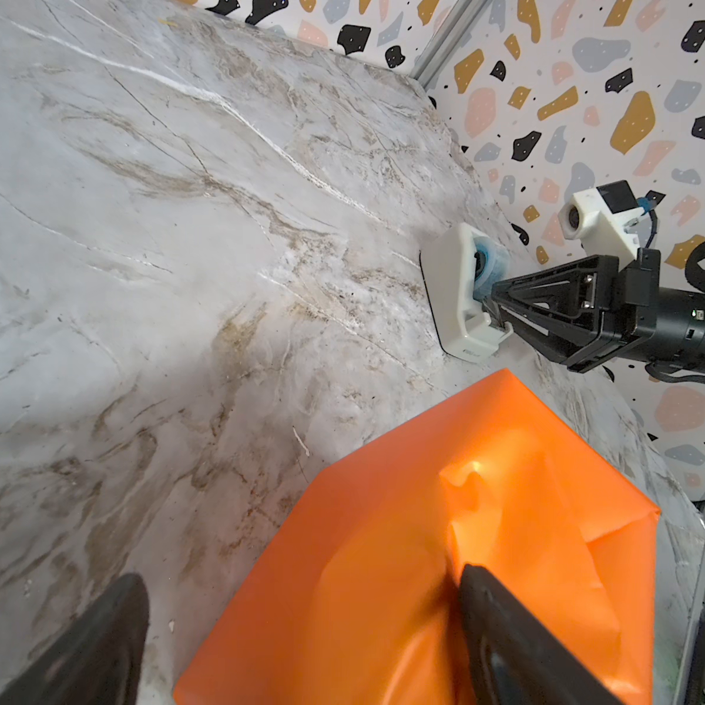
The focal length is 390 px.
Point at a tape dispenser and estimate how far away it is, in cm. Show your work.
Location: (457, 292)
Edges: (462, 222), (469, 361)
Size in pixels = √((469 − 462)² + (361 − 222)²) = 139 px
Actual size ≈ 12.1 cm
Depth = focal length × actual size ÷ size in pixels = 390 × 12.1 ÷ 139 = 33.9 cm
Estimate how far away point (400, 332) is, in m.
0.336
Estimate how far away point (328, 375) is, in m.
0.275
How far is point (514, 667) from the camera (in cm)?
6.9
